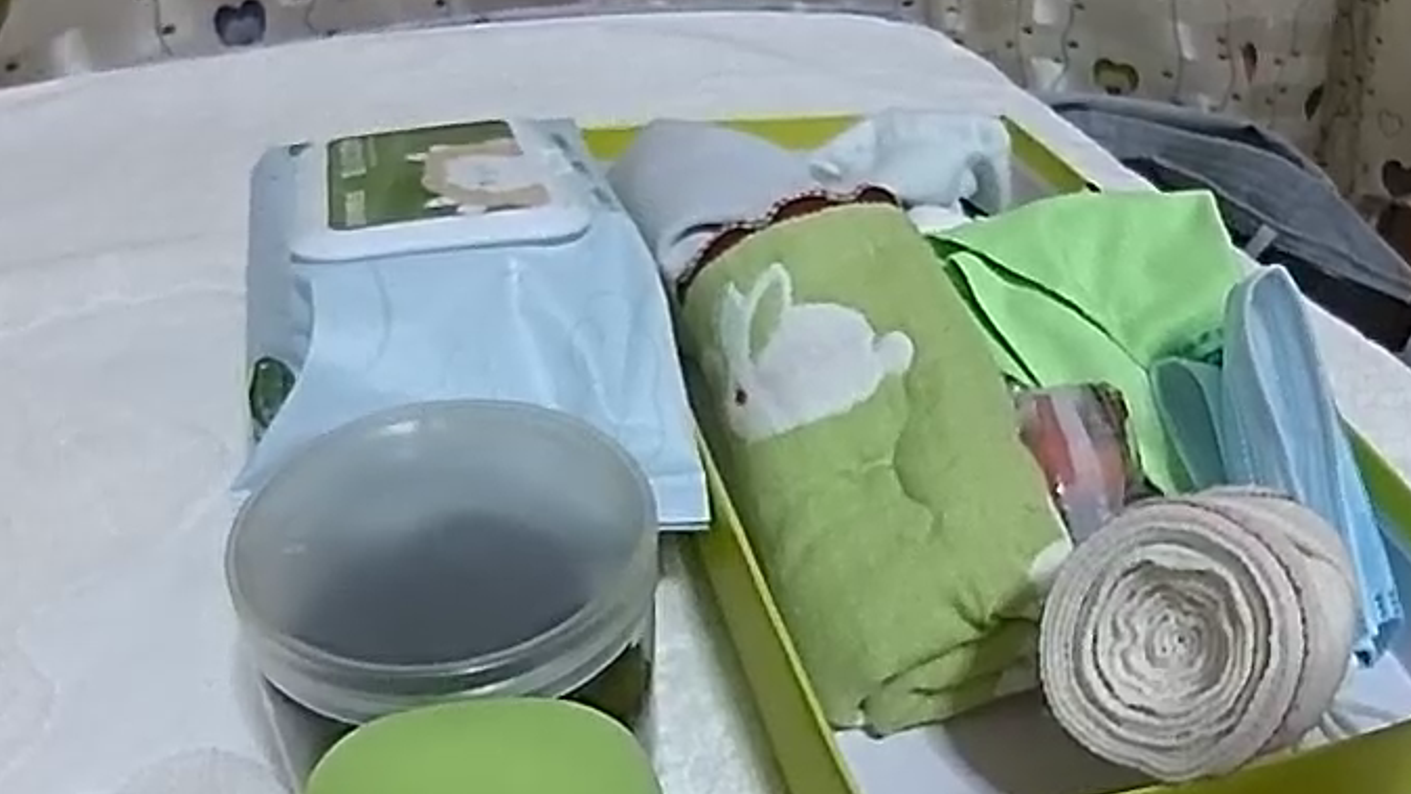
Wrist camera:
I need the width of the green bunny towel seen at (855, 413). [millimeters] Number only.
58
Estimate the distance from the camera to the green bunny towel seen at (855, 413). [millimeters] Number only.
254
